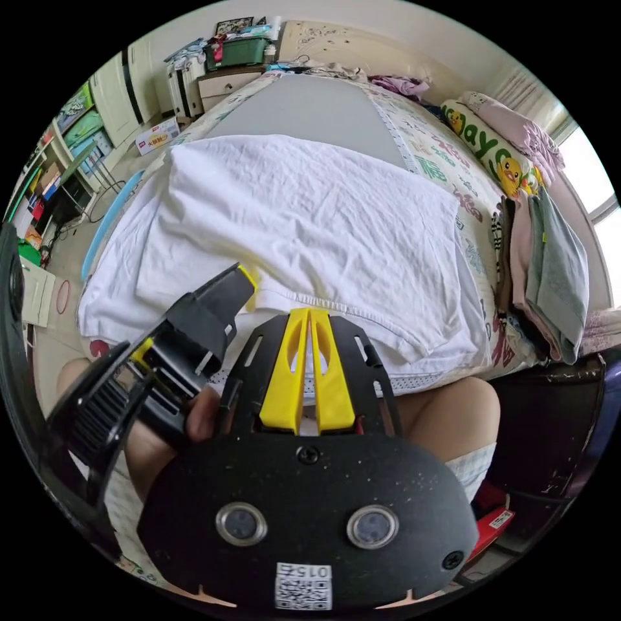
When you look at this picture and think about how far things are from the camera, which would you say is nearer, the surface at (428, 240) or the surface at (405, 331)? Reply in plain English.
Going with the surface at (405, 331).
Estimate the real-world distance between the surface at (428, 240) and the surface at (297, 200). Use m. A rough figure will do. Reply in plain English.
0.25m
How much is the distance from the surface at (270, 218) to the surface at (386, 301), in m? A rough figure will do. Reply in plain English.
roughly 0.21m
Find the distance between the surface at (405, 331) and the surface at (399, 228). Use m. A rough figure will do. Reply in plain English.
Around 0.18m.
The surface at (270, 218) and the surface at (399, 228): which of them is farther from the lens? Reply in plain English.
The surface at (399, 228) is more distant.
